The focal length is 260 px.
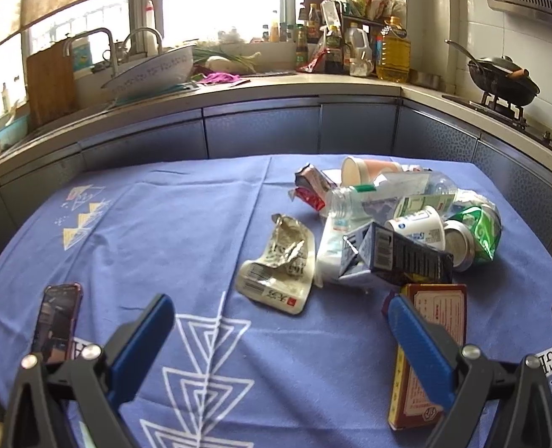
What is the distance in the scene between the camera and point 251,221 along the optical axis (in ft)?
1.197

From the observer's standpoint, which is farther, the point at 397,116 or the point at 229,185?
the point at 397,116

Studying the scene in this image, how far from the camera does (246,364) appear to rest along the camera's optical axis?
0.210 meters

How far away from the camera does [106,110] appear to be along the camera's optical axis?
598 millimetres

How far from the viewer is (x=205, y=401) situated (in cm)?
18.1

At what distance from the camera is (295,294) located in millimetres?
260

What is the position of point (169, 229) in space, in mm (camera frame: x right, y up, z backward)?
(-157, -7, -359)

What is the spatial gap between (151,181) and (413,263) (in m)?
0.477

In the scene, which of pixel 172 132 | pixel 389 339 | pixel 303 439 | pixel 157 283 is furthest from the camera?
pixel 172 132

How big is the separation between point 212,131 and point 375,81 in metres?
0.698

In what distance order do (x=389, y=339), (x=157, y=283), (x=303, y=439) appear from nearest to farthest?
(x=303, y=439) < (x=389, y=339) < (x=157, y=283)

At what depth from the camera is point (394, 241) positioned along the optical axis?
198 millimetres

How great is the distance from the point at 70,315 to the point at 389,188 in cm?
42.6

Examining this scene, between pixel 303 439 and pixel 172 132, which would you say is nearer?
pixel 303 439

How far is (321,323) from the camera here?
24.1cm

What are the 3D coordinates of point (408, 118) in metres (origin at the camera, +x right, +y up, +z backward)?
(0.526, 0.423, -0.876)

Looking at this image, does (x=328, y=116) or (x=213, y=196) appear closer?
(x=213, y=196)

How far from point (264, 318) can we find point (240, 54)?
1185mm

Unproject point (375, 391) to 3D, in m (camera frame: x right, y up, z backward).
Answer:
(0.087, -0.147, -0.181)

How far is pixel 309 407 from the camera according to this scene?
0.580ft

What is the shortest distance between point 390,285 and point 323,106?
0.752 m

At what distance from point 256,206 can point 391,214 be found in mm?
196

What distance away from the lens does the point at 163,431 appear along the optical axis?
0.155 m
